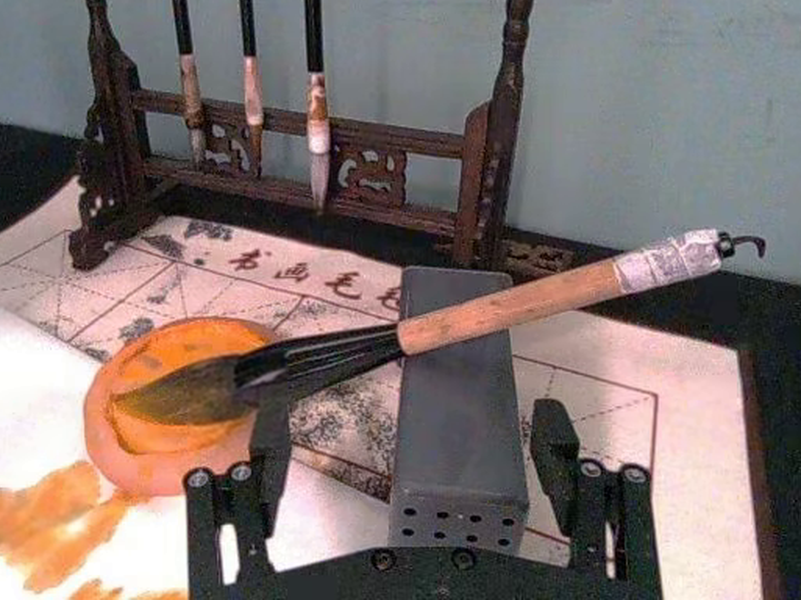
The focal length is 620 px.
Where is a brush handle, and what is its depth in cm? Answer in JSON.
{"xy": [684, 257], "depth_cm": 19.5}
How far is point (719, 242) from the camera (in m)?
0.19
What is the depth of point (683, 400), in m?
0.30
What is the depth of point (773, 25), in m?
0.34
